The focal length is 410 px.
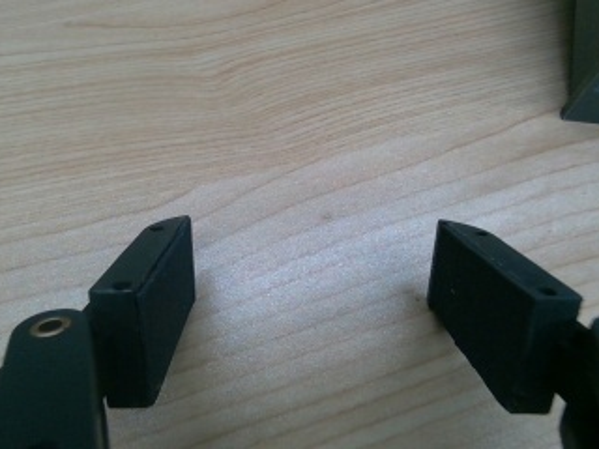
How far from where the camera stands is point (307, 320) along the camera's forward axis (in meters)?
0.107

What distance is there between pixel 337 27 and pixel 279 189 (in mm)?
86

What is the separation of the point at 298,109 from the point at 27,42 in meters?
0.112

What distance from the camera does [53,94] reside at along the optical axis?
14.0cm

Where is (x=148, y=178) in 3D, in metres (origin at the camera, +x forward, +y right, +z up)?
(0.125, -0.048, 0.015)

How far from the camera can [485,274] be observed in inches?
2.82

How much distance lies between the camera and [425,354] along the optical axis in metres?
0.106

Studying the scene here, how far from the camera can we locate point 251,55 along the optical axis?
0.515ft

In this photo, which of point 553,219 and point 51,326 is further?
point 553,219

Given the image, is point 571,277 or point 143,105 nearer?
point 571,277

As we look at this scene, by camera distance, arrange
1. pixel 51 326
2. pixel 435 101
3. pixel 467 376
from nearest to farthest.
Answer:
pixel 51 326, pixel 467 376, pixel 435 101

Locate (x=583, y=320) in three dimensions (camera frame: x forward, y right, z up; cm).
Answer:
(11.4, 7.6, -2.6)

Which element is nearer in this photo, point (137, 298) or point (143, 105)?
point (137, 298)

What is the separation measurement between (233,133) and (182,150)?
0.018 m

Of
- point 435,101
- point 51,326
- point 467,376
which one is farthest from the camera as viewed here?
point 435,101

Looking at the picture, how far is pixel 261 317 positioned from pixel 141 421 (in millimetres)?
37

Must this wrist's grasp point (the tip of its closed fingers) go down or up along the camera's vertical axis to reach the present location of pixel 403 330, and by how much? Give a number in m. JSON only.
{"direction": "down", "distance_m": 0.021}

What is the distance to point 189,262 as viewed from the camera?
9.1 centimetres

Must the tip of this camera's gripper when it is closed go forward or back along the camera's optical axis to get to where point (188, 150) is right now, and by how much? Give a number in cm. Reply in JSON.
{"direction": "forward", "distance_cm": 1.9}

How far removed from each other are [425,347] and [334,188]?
0.053 meters

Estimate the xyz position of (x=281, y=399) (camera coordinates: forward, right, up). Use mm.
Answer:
(97, -4, -42)

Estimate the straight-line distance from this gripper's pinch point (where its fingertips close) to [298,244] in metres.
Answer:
0.006

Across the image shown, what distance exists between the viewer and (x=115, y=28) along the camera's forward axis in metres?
0.159

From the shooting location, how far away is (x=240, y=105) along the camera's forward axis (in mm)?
143

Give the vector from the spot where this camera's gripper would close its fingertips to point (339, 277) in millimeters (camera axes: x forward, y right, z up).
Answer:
(1, 8, -8)

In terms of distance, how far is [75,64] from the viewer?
0.148 m

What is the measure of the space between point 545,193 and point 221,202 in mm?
103
